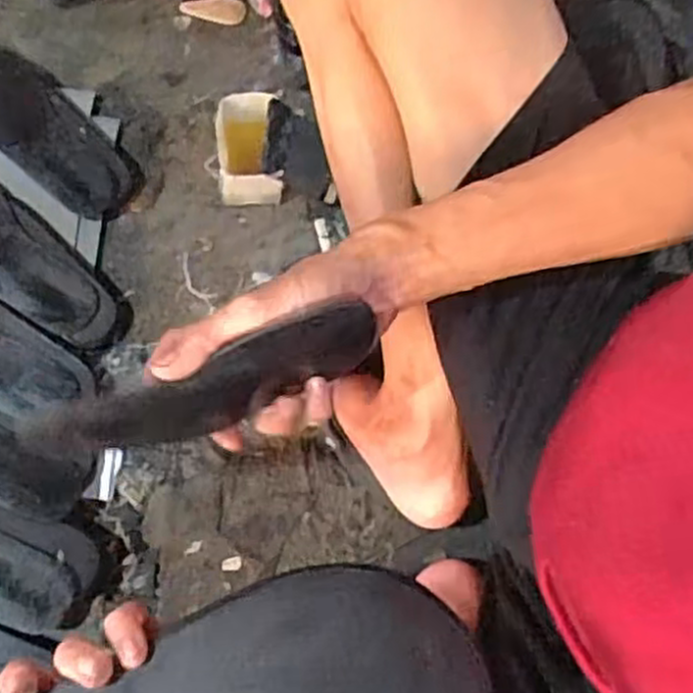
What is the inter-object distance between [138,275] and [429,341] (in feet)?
1.095

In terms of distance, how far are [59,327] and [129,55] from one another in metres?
0.345

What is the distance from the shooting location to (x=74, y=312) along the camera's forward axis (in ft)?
2.366

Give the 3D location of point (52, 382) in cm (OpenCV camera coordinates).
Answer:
(-28.0, 3.4, 69.0)

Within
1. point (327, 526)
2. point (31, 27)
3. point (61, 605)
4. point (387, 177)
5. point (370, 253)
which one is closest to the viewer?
point (370, 253)

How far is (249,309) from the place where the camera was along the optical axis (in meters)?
0.437

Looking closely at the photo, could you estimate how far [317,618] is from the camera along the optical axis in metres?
0.349

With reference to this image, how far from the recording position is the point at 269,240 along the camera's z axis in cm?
80.5

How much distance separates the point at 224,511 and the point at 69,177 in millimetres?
375

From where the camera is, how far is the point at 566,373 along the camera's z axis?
1.822ft

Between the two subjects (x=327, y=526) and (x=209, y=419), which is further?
(x=327, y=526)

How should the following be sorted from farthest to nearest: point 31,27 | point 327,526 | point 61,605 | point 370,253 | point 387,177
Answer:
point 31,27, point 327,526, point 61,605, point 387,177, point 370,253

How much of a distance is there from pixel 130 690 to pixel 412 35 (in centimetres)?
40.8

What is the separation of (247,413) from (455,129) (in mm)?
228

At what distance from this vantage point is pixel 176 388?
1.462 feet

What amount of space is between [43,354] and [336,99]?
0.366 meters

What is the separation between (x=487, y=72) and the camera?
0.512 meters

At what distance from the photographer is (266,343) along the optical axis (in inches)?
17.29

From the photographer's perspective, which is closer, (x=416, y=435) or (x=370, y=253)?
(x=370, y=253)

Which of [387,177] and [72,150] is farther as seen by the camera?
[72,150]

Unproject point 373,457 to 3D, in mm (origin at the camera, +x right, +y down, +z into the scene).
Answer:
(18, 92, 646)

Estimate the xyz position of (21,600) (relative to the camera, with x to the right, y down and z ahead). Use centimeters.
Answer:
(-27.1, 21.2, 59.3)

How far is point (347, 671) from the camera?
1.108ft
